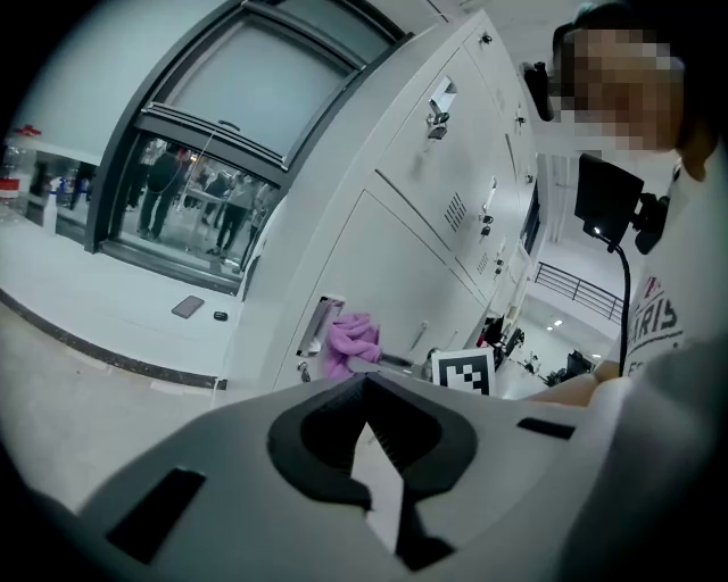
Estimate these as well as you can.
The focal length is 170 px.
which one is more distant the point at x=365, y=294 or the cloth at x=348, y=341 the point at x=365, y=294
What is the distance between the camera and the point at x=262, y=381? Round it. approx. 9 inches
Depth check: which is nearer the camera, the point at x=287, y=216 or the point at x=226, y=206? the point at x=287, y=216
